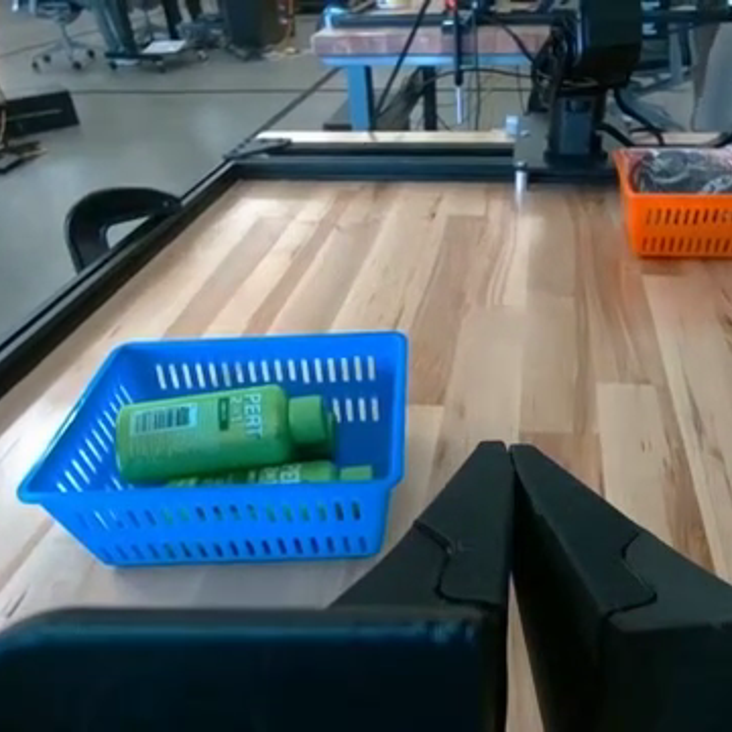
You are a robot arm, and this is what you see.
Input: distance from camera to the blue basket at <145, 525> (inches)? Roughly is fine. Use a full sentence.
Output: The blue basket at <145, 525> lies at roughly 11 inches from the camera.
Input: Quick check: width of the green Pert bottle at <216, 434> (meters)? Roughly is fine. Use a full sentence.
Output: In reality, the green Pert bottle at <216, 434> is 0.04 meters wide.
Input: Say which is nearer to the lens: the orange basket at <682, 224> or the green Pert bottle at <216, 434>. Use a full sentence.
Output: Comparing the orange basket at <682, 224> and the green Pert bottle at <216, 434>, the smaller distance from the camera belongs to the green Pert bottle.
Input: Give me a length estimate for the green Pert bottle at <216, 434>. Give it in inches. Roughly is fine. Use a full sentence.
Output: The real-world length of the green Pert bottle at <216, 434> comes to approximately 4 inches.
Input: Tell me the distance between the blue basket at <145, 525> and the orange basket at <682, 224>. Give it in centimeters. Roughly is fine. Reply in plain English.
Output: Straight-line distance, the blue basket at <145, 525> to the orange basket at <682, 224>: 43 centimeters.
